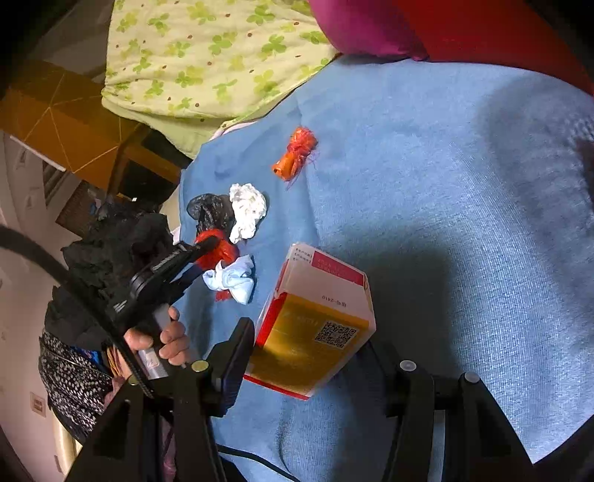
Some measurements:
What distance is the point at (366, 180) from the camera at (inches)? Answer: 6.8 inches from the camera.
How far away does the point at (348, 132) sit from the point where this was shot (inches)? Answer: Approximately 8.6 inches.
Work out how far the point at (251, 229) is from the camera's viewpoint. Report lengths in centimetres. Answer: It's roughly 26.8 centimetres from the lens.
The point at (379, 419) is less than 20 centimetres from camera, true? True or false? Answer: true
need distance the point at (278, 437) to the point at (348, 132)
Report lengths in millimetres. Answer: Straight line: 299 millimetres.
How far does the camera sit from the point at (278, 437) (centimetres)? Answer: 13.5 centimetres from the camera.
